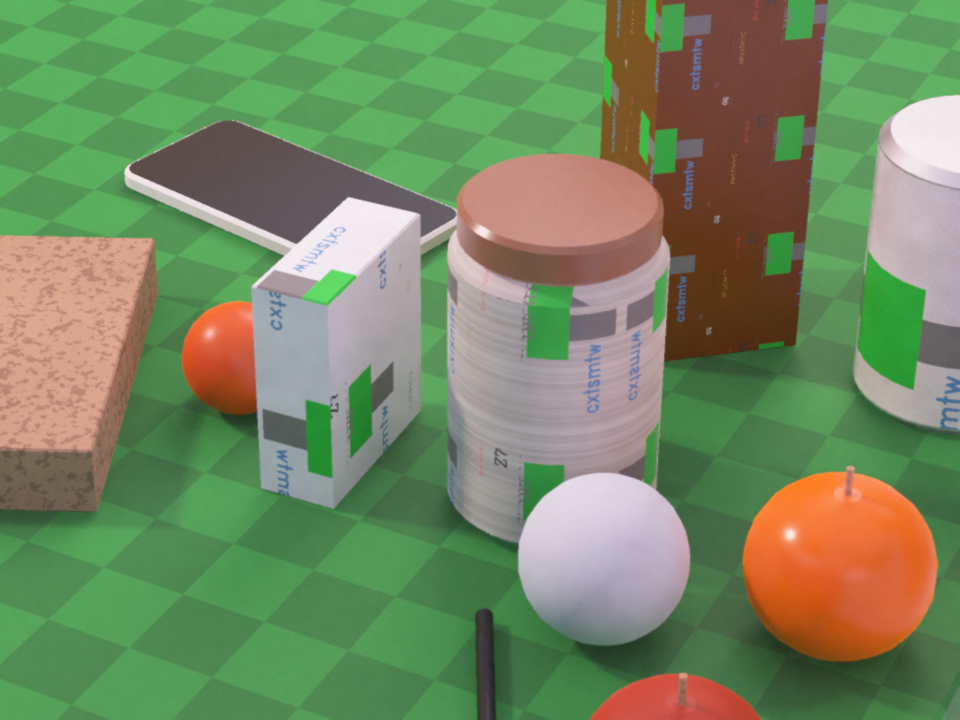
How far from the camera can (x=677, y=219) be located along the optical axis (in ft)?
2.964

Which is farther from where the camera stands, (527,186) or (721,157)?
(721,157)

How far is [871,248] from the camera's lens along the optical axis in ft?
2.904

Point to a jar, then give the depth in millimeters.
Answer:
[552,333], 777 millimeters

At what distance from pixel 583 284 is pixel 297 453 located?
13.5 centimetres

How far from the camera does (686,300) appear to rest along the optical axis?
36.38 inches

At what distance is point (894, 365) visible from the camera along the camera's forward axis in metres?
0.889

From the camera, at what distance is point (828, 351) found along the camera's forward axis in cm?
94.6

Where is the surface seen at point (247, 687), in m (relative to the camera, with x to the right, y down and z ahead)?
(-0.075, 0.106, 0.768)

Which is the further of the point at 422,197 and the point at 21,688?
the point at 422,197

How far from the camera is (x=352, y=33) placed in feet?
3.936

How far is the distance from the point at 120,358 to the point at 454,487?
14.3cm

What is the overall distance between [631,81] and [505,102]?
23.5 cm

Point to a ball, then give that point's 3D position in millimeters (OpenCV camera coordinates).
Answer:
(604,559), at (40, 63, 753)

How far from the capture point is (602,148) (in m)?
0.956

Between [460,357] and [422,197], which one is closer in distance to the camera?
[460,357]

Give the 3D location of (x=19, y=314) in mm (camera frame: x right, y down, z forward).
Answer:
(-178, -18, 912)

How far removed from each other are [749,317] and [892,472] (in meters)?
0.096

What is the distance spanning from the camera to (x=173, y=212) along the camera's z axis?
103.8 centimetres
